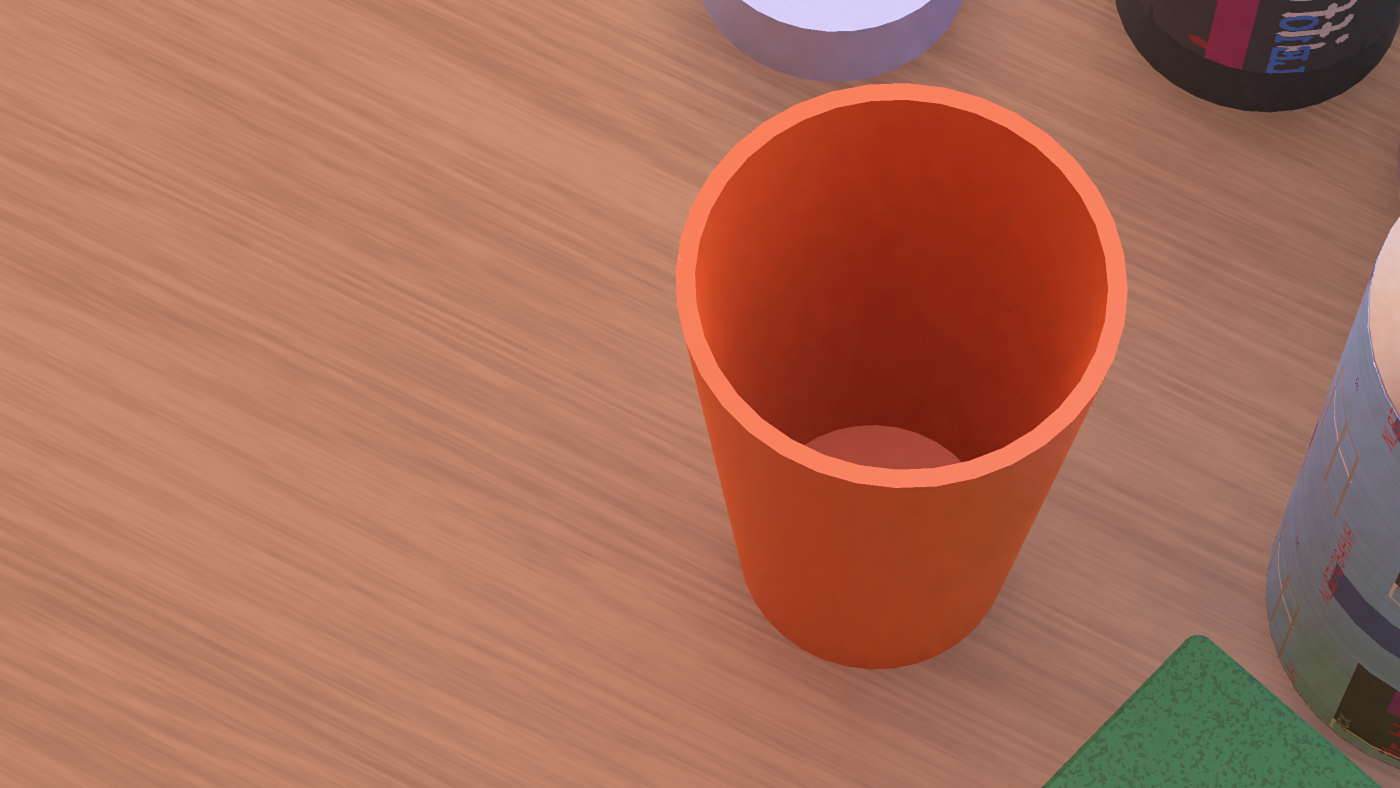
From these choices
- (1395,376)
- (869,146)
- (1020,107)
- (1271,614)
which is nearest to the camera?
(1395,376)

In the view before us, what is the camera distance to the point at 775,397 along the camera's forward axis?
0.65 m

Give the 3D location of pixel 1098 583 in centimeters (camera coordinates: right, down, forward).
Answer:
(7.2, 3.4, 66.5)

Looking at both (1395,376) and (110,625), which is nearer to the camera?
(1395,376)

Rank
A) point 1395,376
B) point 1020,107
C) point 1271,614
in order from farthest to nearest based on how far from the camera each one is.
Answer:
point 1020,107
point 1271,614
point 1395,376

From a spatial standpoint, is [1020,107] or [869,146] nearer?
[869,146]

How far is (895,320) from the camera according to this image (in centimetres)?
64.2

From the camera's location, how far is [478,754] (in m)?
0.65

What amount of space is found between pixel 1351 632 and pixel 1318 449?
3.3cm

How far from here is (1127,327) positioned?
0.69 m

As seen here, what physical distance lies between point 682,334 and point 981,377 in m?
0.07

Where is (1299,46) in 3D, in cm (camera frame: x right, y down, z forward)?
(11.1, -6.4, 68.3)

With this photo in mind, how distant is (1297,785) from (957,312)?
0.10 m

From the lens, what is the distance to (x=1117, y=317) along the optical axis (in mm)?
569

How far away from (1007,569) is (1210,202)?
9.9 centimetres

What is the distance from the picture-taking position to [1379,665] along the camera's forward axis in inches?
24.19

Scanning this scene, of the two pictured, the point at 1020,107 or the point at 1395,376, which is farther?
the point at 1020,107

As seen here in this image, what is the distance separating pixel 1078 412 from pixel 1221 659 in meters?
0.08

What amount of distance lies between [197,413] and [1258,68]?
0.21 m

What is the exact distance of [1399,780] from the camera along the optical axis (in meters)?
0.65

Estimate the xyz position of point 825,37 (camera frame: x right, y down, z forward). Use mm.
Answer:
(24, -67, 694)

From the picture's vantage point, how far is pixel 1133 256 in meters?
0.69

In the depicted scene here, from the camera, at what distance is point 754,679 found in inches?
25.90
